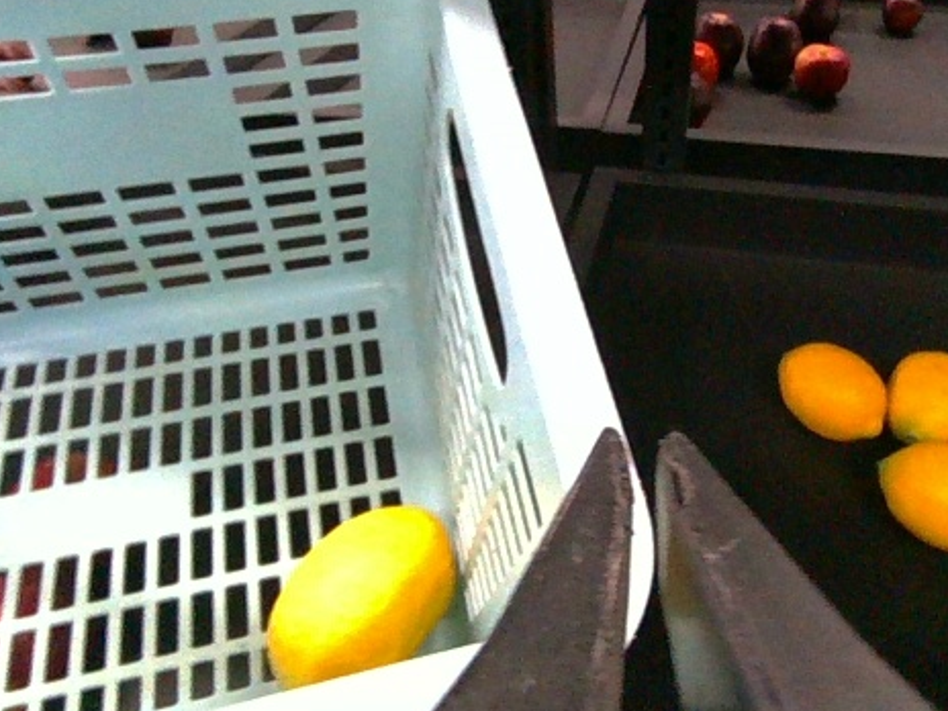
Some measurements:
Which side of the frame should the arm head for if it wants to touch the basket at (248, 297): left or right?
left
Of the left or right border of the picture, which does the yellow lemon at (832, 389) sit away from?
left
